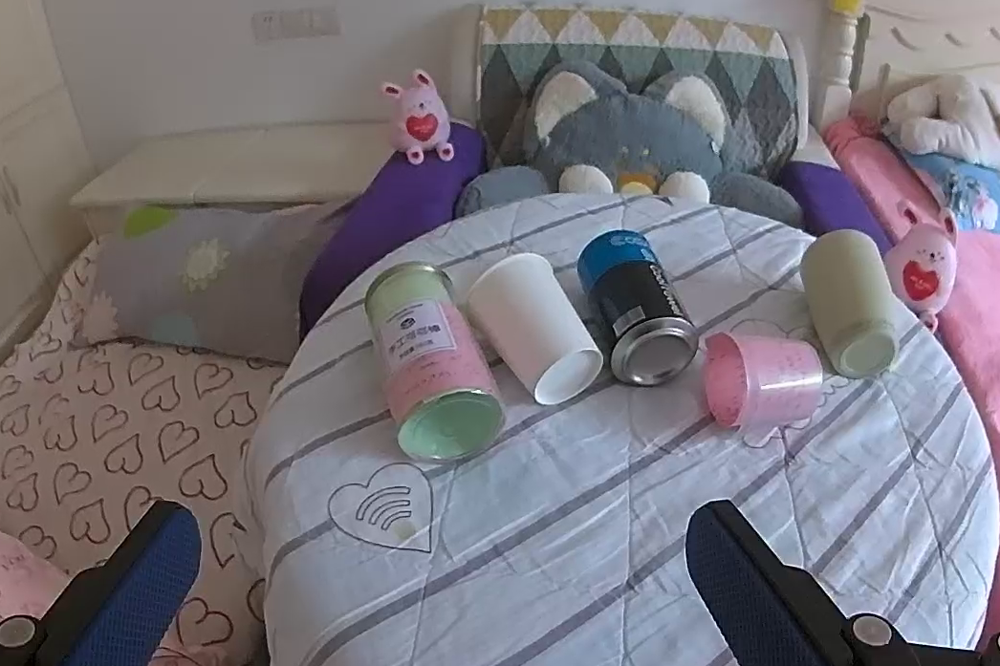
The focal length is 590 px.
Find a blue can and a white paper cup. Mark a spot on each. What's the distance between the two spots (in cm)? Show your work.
Blue can: pixel (651, 334), depth ≈ 36.1 cm
White paper cup: pixel (518, 305), depth ≈ 38.2 cm
Difference in the image plane ≈ 8.6 cm
Depth difference = 38.2 - 36.1 = 2.1 cm
Total distance = sqrt(difference in the image plane^2 + depth difference^2) = sqrt(8.6^2 + 2.1^2) = 8.9 cm
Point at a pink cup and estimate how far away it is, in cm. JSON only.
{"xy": [763, 382], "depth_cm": 31.6}
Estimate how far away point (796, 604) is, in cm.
7.0
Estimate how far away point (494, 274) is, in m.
0.39
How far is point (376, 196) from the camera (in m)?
0.92
